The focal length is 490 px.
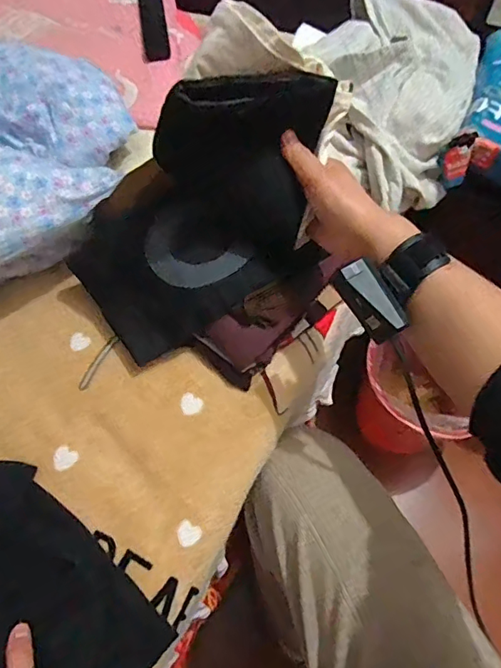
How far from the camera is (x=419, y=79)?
25.23 inches

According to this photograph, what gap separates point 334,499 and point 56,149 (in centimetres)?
52.9

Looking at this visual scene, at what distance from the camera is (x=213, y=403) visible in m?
0.532

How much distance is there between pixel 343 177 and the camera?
455 mm

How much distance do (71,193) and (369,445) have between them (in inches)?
30.58

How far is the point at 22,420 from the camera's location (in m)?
0.504

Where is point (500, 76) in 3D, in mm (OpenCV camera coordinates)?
(323, -332, 651)

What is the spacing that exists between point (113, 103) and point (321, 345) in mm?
402

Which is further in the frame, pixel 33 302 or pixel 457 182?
pixel 457 182

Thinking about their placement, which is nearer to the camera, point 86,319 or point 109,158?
point 86,319

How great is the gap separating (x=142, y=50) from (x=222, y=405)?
52.3cm

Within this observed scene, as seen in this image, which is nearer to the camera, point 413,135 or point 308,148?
point 308,148

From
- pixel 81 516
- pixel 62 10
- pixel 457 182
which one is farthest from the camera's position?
pixel 62 10

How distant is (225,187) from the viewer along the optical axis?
503 millimetres

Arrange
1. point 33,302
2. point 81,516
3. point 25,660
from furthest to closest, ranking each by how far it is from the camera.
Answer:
point 33,302 > point 81,516 > point 25,660

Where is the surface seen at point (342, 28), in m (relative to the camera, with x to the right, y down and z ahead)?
(0.122, -0.404, 0.666)

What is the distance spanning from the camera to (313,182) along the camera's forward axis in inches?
17.62

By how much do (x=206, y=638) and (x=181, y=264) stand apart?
68.5cm

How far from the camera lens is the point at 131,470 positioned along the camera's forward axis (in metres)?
0.498

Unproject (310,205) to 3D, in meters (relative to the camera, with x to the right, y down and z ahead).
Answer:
(0.056, -0.120, 0.466)

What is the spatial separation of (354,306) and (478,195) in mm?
342

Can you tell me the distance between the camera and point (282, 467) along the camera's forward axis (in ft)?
1.776

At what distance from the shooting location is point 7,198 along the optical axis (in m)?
0.469
